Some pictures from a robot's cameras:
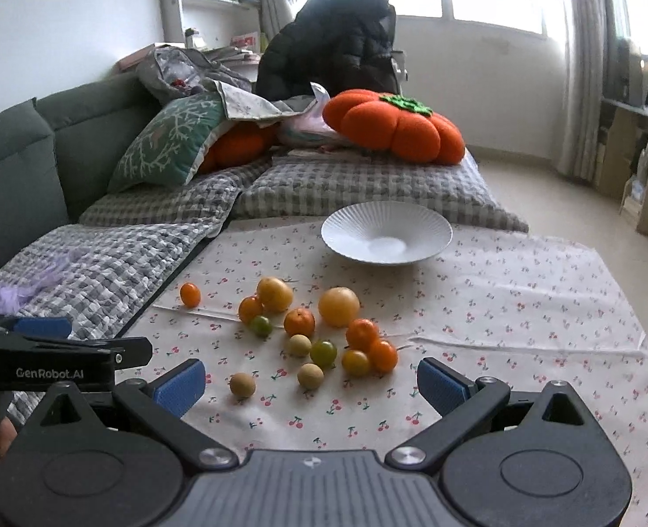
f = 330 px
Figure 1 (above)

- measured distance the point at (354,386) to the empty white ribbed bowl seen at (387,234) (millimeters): 314
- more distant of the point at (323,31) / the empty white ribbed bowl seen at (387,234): point at (323,31)
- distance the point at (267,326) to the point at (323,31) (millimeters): 1423
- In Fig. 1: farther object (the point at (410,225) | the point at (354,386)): point at (410,225)
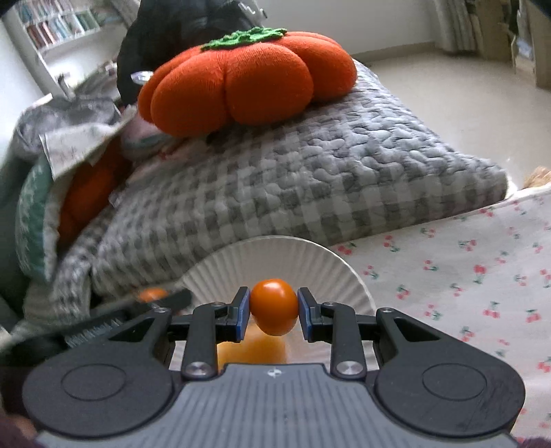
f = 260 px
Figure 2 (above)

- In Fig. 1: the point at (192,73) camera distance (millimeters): 1061
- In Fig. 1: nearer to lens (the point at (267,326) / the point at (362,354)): point at (362,354)
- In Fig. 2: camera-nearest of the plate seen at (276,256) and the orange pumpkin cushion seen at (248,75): plate
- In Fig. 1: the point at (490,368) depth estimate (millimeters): 327
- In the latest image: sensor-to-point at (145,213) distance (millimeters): 335
